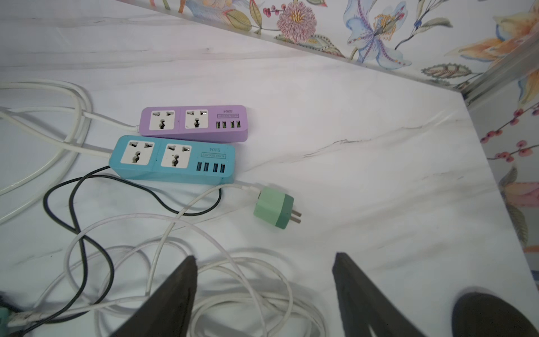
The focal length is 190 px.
Query: Which is closer, the purple power strip seen at (x=205, y=123) or the green adapter seen at (x=274, y=209), to the gripper fingertips?
Result: The green adapter.
Query: What is the distance between the camera and the blue power strip seen at (x=144, y=158)?
Result: Approx. 25.1 cm.
Query: what sideways move puts the gripper in line with the blue power strip seen at (x=144, y=158)?
Result: Left: 16.0 cm.
